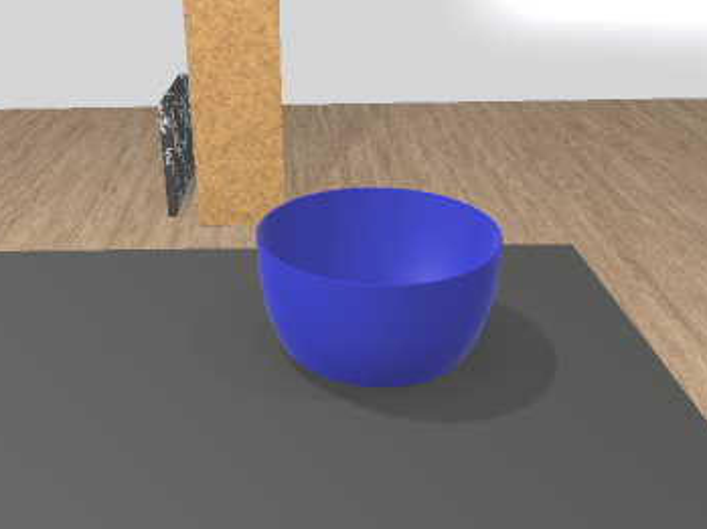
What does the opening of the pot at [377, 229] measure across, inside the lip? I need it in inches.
8.2 in
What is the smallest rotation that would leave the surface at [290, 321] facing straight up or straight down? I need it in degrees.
81°
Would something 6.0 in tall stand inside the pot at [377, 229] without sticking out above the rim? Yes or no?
no
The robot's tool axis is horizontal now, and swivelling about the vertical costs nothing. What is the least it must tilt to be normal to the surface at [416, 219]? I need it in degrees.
3°
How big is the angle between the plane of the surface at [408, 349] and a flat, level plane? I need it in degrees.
79°
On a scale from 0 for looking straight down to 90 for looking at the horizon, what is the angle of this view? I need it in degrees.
64°
